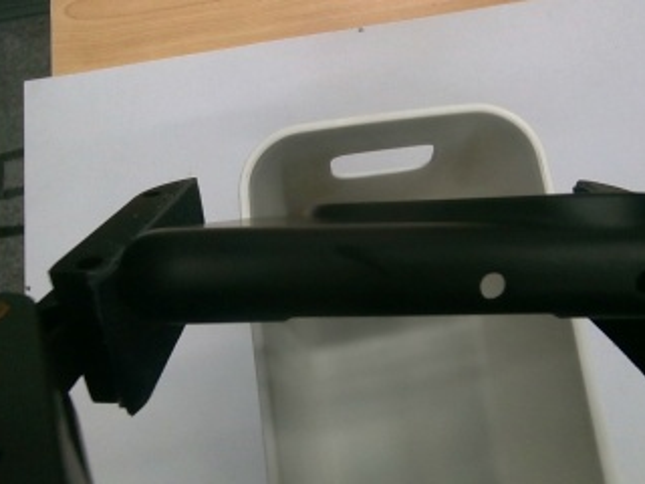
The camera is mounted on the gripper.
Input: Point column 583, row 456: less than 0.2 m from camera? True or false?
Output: true
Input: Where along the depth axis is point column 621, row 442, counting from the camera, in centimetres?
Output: 19.5 cm
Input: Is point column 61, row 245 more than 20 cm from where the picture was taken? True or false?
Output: true
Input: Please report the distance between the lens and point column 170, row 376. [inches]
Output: 8.9 in
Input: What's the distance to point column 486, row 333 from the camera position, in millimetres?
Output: 206 mm
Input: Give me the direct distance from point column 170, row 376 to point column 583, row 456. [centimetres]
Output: 18.4 cm
